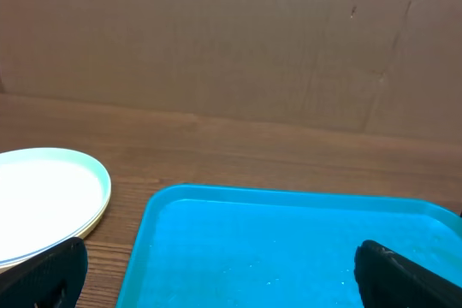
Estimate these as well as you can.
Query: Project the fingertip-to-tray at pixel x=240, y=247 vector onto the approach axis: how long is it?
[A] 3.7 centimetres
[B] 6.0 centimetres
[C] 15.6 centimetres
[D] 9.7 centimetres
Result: C
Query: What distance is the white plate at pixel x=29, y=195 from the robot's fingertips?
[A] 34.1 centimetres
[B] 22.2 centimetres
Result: A
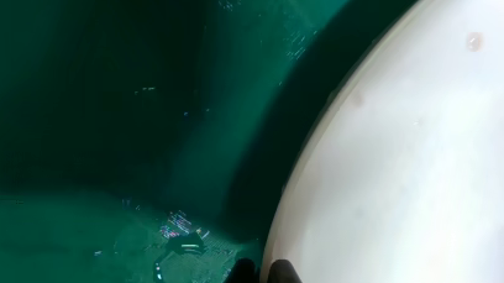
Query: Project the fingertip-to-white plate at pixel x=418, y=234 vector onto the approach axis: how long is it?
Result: 1.5 centimetres
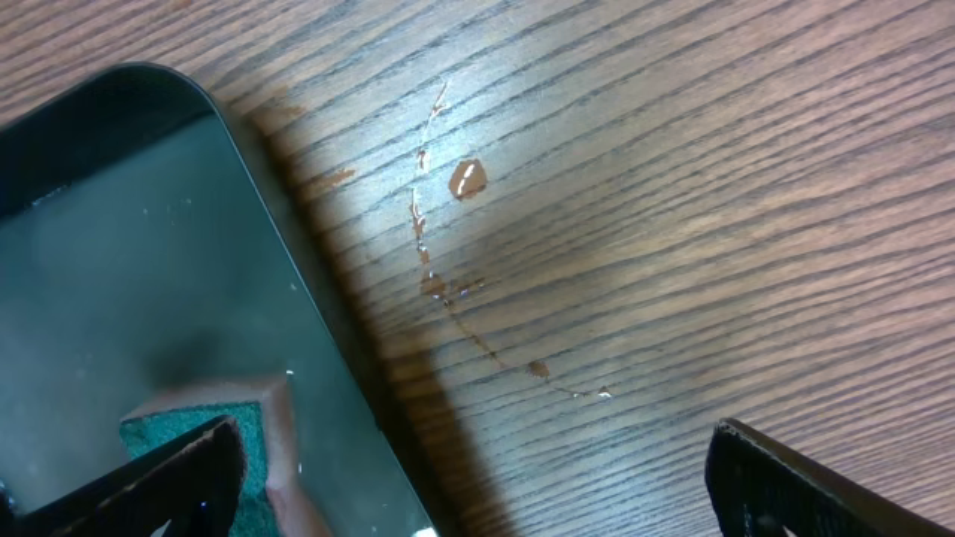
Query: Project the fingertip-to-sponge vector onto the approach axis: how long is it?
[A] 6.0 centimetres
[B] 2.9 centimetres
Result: A
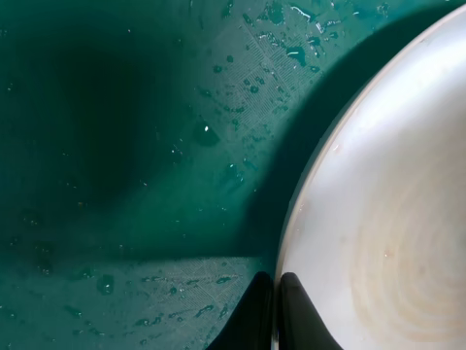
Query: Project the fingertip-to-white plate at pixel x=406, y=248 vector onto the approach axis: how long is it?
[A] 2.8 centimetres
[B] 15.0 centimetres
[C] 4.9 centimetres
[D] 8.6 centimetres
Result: A
